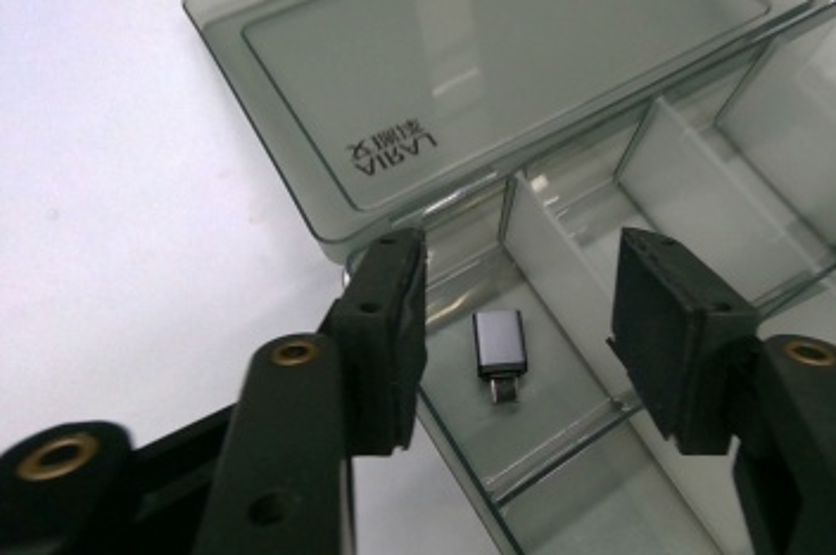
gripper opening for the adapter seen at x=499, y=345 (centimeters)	1.4
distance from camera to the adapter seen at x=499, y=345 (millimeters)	147
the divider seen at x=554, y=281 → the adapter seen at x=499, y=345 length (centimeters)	2.4
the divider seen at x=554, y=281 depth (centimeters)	14.5
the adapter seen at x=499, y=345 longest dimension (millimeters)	26
